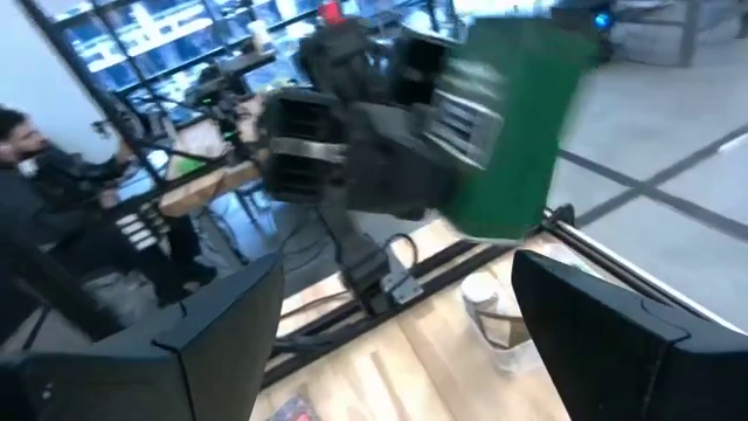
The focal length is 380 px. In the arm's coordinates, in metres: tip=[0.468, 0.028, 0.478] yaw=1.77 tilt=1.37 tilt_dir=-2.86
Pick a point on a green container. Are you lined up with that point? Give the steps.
Green container: pixel (518, 66)
Where the gripper would land, going straight down: below the picture
Offset right in the picture ~ 0.051 m
Offset up in the picture ~ 0.047 m
Picture right, in the arm's axes = (cos(yaw), sin(yaw)) = (cos(1.77), sin(1.77)) = (-0.198, 0.980)
Picture up, in the arm's axes = (-sin(yaw), cos(yaw)) = (-0.980, -0.198)
Move = offset right * picture right + offset up * picture up = 0.051 * (-0.198, 0.980) + 0.047 * (-0.980, -0.198) = (-0.056, 0.041) m
New position = tip + move = (0.468, 0.028) + (-0.056, 0.041) = (0.412, 0.069) m
Length of the move = sqrt((-0.056)**2 + 0.041**2) = 0.069 m
Lined up (within 0.02 m)? 0.069 >= 0.02, so no
